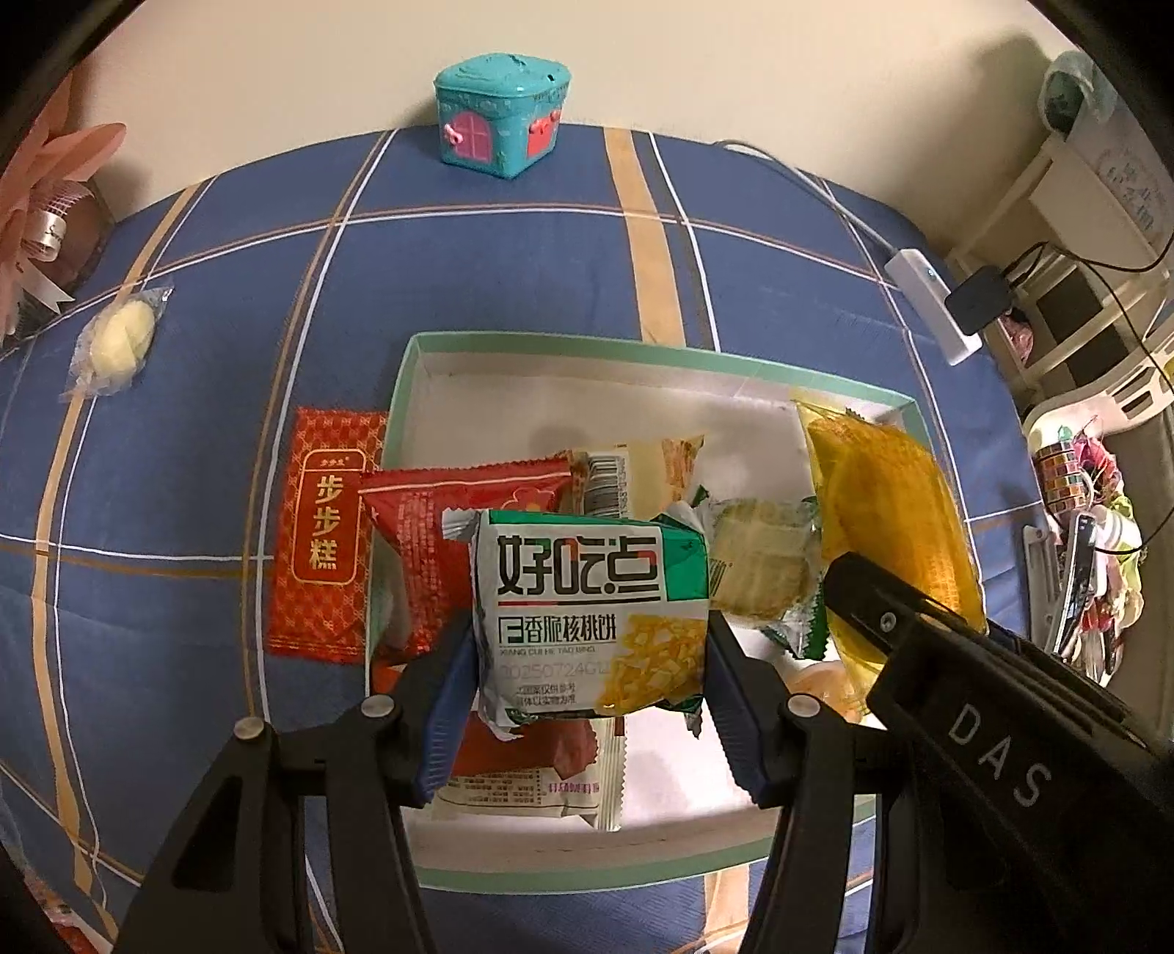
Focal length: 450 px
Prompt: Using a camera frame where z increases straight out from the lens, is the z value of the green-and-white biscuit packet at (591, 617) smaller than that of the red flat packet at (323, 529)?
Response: yes

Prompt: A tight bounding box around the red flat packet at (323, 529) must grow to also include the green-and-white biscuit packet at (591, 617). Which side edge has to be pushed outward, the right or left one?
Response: right

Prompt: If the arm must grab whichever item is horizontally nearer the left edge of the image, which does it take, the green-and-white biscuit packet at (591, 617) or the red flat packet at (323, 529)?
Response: the red flat packet

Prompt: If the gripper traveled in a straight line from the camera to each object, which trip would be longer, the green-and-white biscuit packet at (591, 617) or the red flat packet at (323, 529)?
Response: the red flat packet

